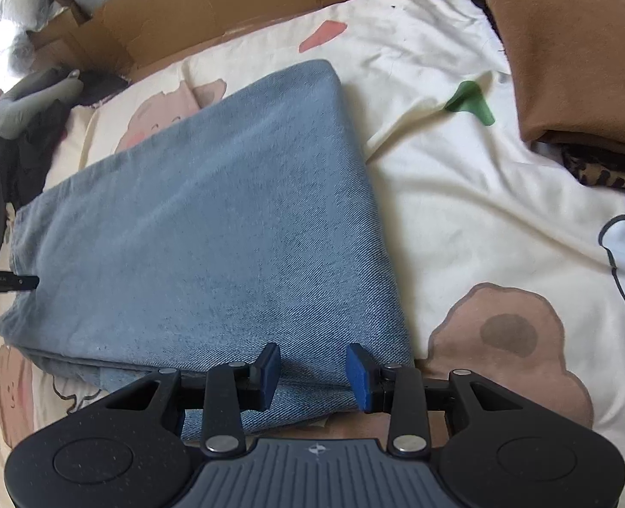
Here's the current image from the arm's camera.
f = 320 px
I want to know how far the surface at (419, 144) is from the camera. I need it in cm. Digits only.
21.5
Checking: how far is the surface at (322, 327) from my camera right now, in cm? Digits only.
16.7
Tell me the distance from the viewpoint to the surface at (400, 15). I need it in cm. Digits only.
29.3
